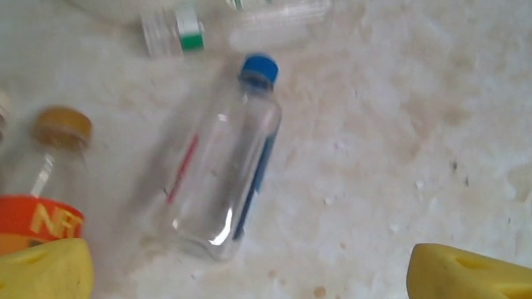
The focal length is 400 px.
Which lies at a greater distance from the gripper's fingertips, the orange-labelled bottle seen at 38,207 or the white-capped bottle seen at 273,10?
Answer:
white-capped bottle
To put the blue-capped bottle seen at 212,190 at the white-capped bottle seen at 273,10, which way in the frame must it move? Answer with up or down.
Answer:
up
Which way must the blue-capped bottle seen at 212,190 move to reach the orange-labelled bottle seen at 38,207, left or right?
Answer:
left
